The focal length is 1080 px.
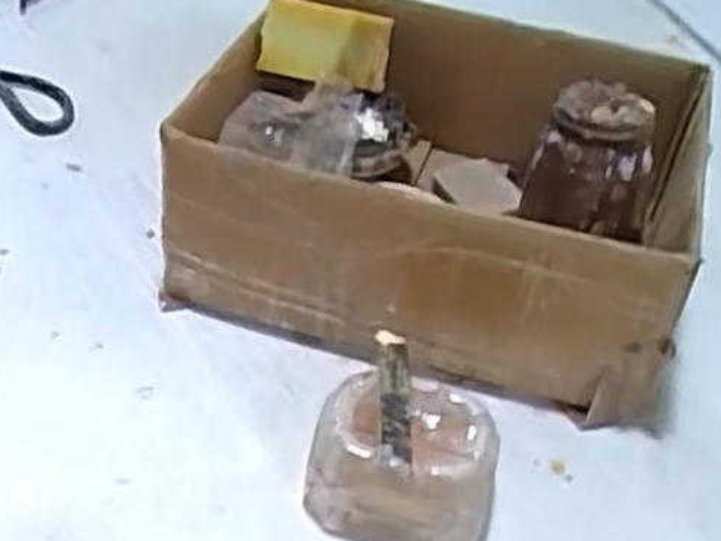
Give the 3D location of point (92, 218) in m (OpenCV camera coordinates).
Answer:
(-0.195, -0.038, 0.780)

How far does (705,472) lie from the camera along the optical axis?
65.3cm

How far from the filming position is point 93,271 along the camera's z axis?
0.733 meters

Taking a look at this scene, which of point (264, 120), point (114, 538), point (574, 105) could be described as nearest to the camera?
point (114, 538)

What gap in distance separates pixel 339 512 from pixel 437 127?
0.387m

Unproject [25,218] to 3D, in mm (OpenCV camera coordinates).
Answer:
(-244, -38, 777)

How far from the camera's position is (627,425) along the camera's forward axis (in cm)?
66.4

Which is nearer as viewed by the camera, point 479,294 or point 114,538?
point 114,538

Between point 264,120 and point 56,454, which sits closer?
point 56,454

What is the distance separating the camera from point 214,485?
1.943 feet

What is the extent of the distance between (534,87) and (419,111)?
0.098 metres

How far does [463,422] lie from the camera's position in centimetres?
57.4

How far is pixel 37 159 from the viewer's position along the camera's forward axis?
82.8 cm

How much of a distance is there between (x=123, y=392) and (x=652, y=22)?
753 mm

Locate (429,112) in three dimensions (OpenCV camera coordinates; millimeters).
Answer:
(55, -125, 864)

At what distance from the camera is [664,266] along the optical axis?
59.8 cm

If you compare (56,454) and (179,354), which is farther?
(179,354)

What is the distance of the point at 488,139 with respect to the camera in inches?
33.76

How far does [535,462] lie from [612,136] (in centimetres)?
19.3

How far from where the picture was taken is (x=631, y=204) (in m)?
0.637

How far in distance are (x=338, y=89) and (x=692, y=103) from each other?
0.788 feet

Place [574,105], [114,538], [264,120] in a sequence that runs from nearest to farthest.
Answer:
[114,538]
[574,105]
[264,120]

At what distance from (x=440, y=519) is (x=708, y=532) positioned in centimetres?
15.8
